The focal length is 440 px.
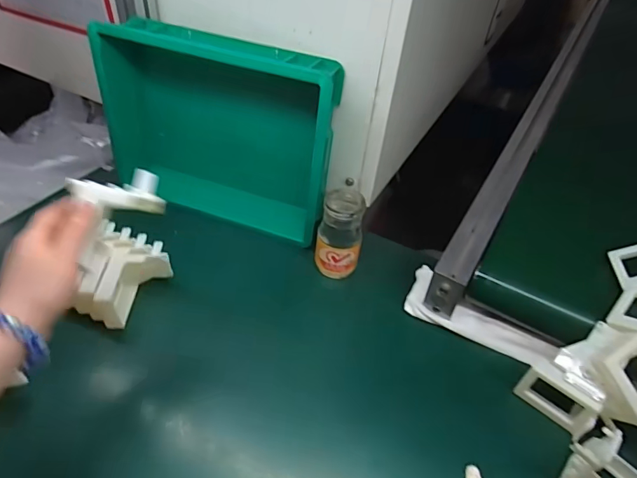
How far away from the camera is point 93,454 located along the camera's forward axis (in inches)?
17.73

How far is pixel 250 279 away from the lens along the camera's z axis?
592mm

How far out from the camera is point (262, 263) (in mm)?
600

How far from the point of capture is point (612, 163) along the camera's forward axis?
0.779 meters

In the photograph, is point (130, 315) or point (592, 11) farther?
point (592, 11)

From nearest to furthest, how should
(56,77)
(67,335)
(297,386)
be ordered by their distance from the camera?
(67,335) → (297,386) → (56,77)

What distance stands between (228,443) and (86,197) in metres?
0.323

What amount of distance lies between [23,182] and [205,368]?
0.573 meters

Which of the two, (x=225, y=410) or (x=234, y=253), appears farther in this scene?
(x=234, y=253)

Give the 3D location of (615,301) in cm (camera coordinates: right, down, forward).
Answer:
(32.9, 6.9, 48.3)

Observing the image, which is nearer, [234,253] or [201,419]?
[201,419]

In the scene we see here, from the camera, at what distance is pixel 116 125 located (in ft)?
2.129

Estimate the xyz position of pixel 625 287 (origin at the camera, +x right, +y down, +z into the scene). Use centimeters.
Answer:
(34.2, 5.4, 48.6)

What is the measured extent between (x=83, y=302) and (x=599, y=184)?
0.851 meters

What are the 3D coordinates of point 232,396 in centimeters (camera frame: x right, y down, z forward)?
(-10.6, 19.5, 54.0)

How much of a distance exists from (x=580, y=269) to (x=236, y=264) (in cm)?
44.1

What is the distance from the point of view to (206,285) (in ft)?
1.894

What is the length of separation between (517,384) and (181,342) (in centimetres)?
40.8

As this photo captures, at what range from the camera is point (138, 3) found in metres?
0.617

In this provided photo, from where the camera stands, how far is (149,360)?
52.4cm

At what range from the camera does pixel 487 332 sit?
1.774ft

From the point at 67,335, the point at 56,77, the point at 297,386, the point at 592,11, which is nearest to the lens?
the point at 67,335
